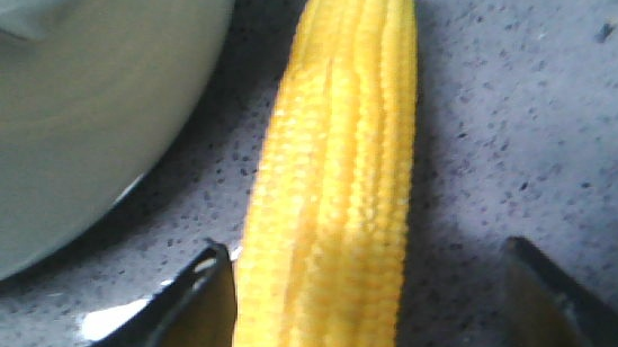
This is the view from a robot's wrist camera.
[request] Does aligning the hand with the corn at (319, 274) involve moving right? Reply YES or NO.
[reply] NO
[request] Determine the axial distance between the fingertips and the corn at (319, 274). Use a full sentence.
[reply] The approach depth from the fingertips to the corn at (319, 274) is about 2.9 centimeters.
